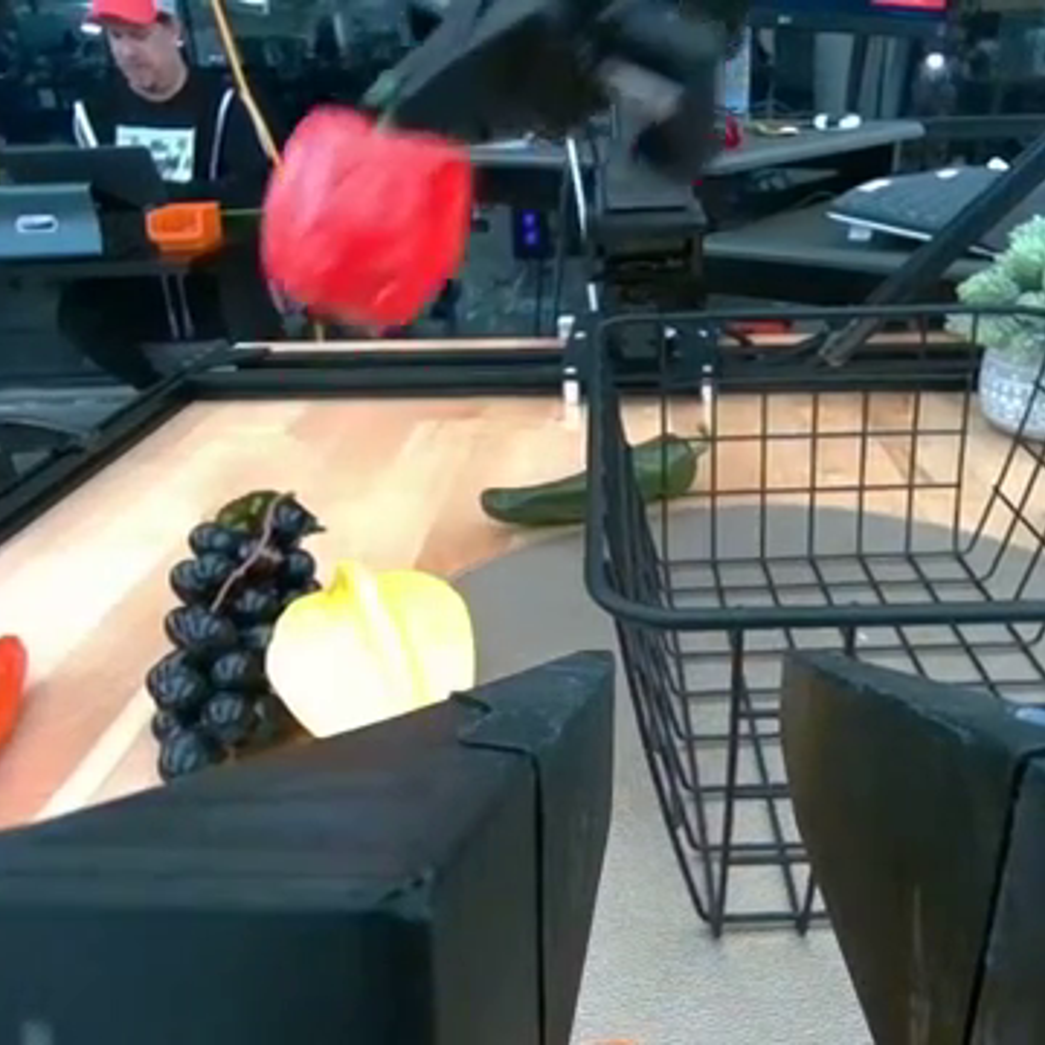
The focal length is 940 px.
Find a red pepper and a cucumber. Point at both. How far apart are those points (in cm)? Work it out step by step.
Red pepper: at (367, 213), depth ≈ 36.5 cm
Cucumber: at (529, 506), depth ≈ 52.7 cm
Difference across the image ≈ 12.0 cm
Depth difference = 52.7 − 36.5 = 16.2 cm
Distance = √(difference across the image² + depth difference²) = √(12.0² + 16.2²) = 20.2 cm
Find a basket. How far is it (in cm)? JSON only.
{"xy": [872, 538], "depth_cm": 53.2}
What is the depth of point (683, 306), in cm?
73.0
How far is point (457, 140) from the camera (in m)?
0.394
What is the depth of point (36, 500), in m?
0.571
